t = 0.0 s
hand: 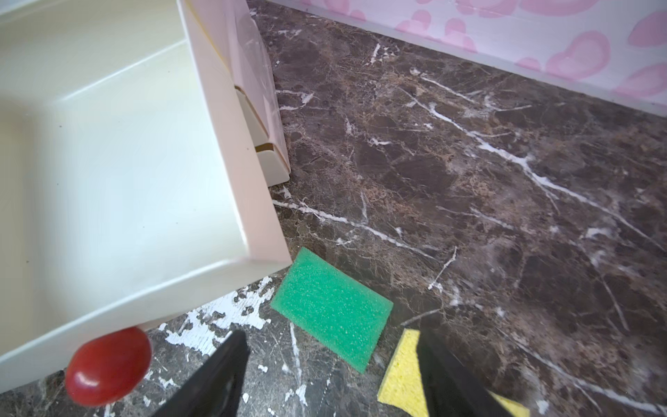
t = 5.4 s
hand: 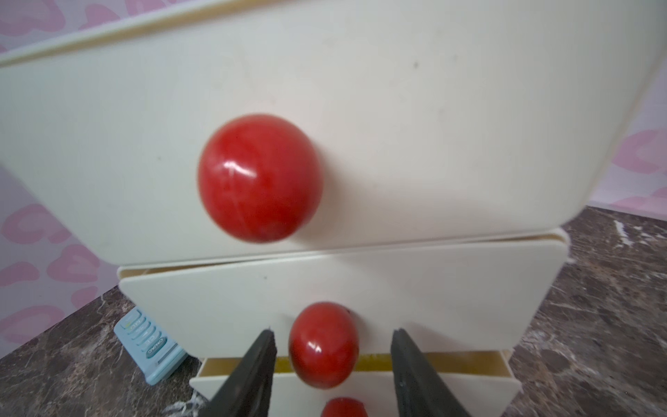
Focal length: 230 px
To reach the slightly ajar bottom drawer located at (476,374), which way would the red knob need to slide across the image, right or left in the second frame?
right

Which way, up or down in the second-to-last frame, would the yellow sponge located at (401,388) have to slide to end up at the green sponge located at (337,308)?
up

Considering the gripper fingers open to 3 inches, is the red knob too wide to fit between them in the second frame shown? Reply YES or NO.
NO

